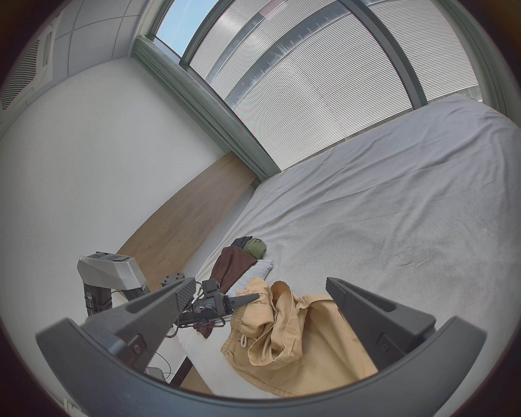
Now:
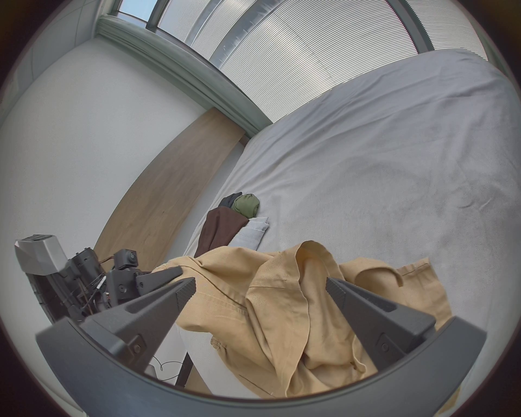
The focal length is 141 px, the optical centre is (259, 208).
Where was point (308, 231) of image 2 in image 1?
[299, 273]
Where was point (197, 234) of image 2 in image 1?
[209, 264]
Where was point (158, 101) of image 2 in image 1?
[184, 139]
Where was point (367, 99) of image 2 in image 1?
[357, 167]
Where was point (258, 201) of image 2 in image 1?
[265, 246]
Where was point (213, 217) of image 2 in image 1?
[227, 254]
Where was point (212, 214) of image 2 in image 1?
[226, 251]
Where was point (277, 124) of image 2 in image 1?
[284, 174]
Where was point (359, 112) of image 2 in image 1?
[349, 181]
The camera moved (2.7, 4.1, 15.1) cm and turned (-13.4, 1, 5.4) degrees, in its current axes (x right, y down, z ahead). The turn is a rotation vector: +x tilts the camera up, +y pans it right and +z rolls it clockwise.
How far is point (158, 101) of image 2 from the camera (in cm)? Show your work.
Same point in image 1: (184, 139)
Lens distortion: too large to triangulate
Depth by eye ≈ 81.0 cm
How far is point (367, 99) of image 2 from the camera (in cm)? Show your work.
Same point in image 1: (357, 167)
Lens distortion: too large to triangulate
Depth by eye ≈ 34.8 cm
